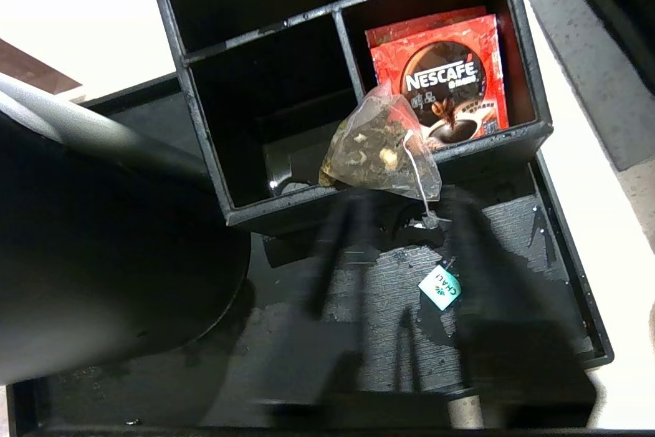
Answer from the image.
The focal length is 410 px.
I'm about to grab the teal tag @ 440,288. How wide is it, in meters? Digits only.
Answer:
0.020
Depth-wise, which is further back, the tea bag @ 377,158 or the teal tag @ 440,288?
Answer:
teal tag
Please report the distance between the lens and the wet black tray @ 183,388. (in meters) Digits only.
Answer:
0.245
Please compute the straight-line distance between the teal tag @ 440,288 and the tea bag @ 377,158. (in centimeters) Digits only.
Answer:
9.4
